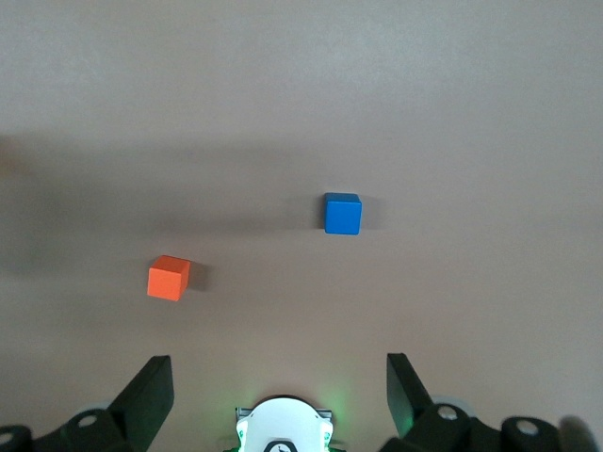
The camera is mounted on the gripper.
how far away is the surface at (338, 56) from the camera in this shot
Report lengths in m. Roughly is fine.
0.49 m
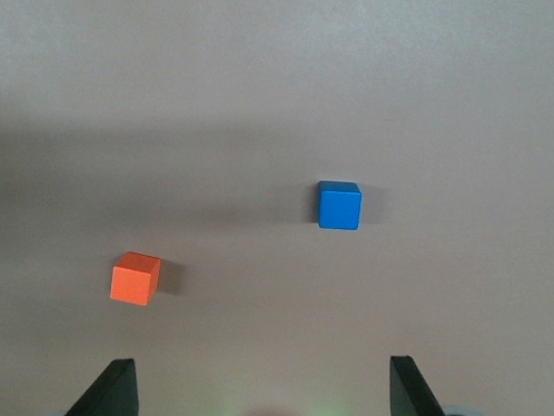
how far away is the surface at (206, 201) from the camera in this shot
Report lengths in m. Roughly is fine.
0.58 m
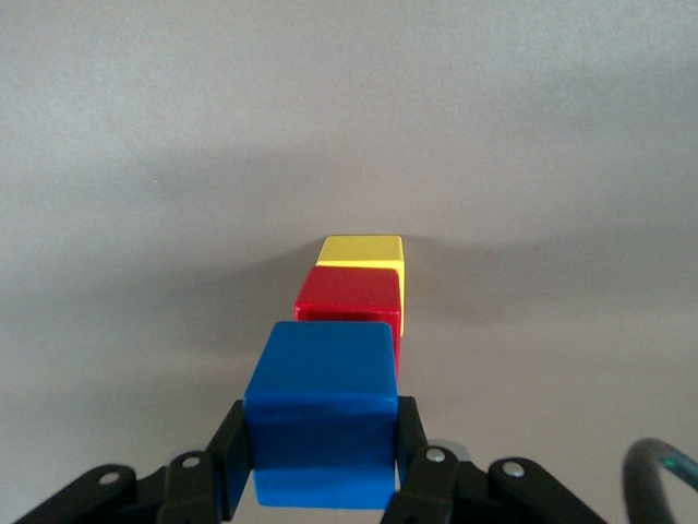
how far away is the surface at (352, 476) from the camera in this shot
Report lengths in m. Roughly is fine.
0.14 m
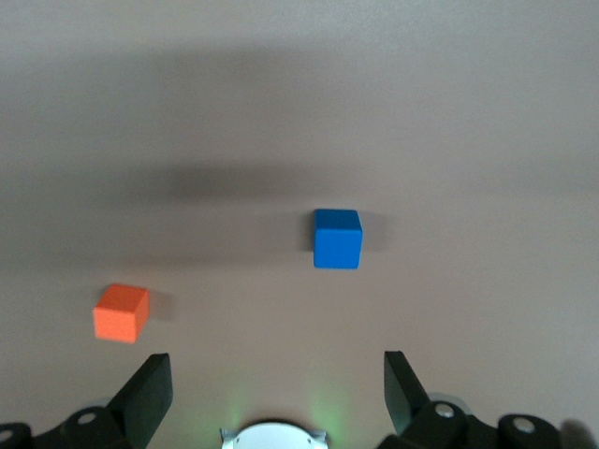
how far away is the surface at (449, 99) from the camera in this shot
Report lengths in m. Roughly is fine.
0.36 m
